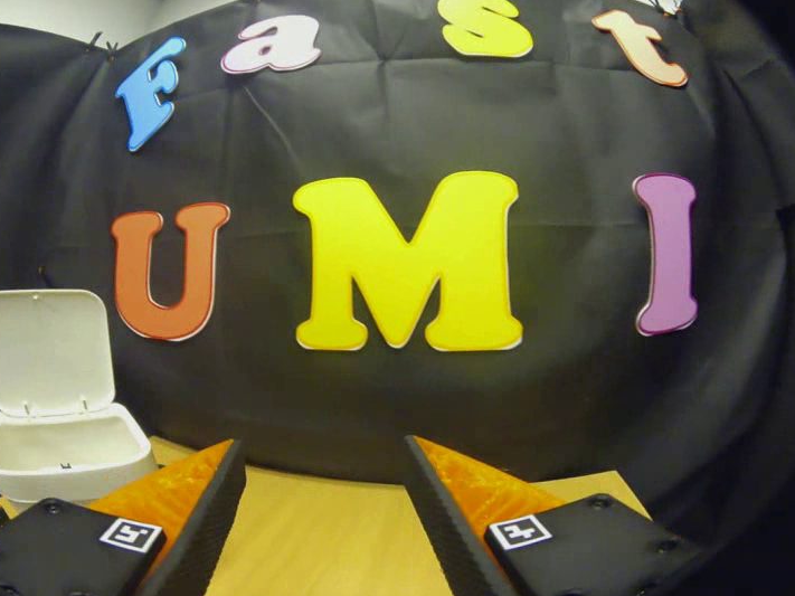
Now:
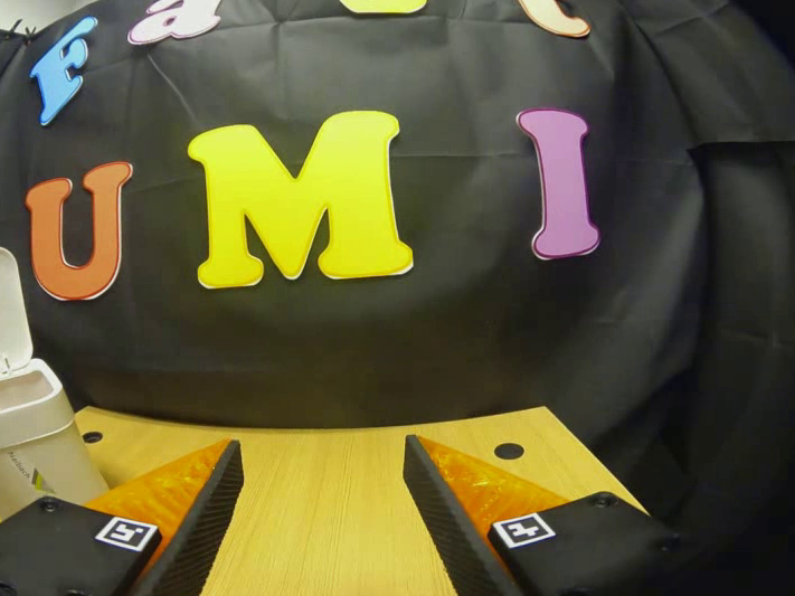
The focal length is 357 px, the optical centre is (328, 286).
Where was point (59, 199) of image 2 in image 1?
[149, 233]
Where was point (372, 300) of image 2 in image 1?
[477, 371]
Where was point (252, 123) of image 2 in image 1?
[362, 176]
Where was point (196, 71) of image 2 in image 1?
[298, 109]
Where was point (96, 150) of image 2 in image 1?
[189, 185]
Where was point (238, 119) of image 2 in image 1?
[347, 169]
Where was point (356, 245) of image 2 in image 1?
[466, 317]
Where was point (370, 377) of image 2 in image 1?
[460, 444]
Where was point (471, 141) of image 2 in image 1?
[587, 209]
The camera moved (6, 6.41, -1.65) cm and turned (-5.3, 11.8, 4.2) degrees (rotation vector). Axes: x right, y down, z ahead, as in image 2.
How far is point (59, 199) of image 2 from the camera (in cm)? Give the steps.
Same point in image 1: (149, 233)
Lens distortion: too large to triangulate
Estimated depth ≈ 59.4 cm
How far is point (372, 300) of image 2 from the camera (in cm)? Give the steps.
Same point in image 1: (477, 371)
Lens distortion: too large to triangulate
Estimated depth ≈ 57.9 cm
